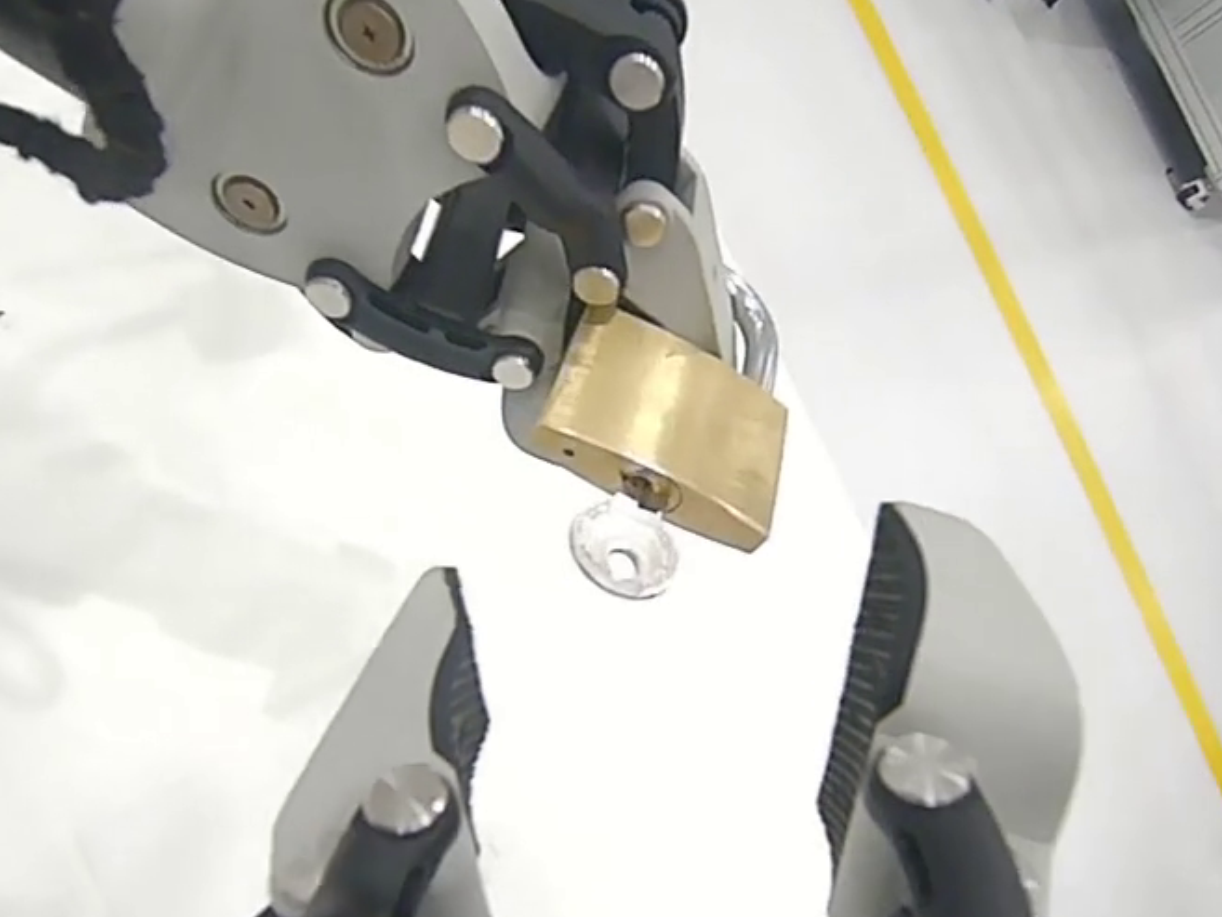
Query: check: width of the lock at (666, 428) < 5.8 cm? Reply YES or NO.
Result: YES
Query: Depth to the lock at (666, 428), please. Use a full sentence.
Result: Looking through the camera, the lock at (666, 428) is about 15.6 cm away.
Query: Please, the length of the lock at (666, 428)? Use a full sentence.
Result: The physical length of the lock at (666, 428) comes to roughly 4.5 cm.
